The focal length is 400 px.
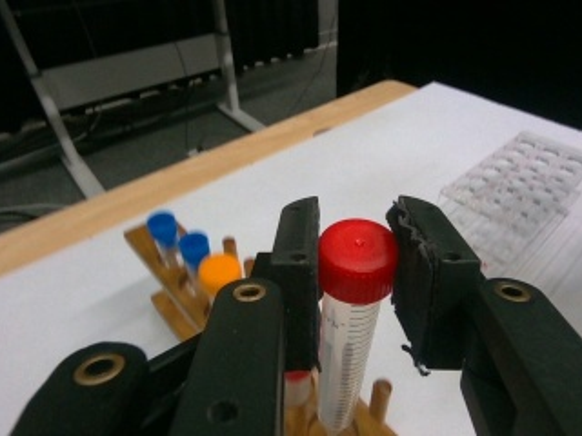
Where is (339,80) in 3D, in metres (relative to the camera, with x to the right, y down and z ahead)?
(0.207, -0.584, 1.669)

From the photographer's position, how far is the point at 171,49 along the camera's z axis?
1.705 metres

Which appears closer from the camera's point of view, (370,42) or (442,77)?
(442,77)

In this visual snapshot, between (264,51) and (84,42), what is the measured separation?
1.031 meters

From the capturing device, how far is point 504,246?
325 mm

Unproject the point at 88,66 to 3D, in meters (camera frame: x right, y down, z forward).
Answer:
(-0.769, -0.579, 1.557)

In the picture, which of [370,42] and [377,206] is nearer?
[377,206]

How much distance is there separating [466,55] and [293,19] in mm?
1623

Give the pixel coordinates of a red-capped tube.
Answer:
[351, 318]

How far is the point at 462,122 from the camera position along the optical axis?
574 mm

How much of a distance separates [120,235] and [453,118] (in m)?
0.484

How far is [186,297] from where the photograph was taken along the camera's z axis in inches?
9.45

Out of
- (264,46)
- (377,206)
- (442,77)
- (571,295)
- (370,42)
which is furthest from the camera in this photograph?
(264,46)

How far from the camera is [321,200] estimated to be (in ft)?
1.457

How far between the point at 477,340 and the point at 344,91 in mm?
1718

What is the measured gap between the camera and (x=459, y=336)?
76 millimetres

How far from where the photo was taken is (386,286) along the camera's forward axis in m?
0.090

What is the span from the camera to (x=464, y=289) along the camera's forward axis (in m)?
0.072
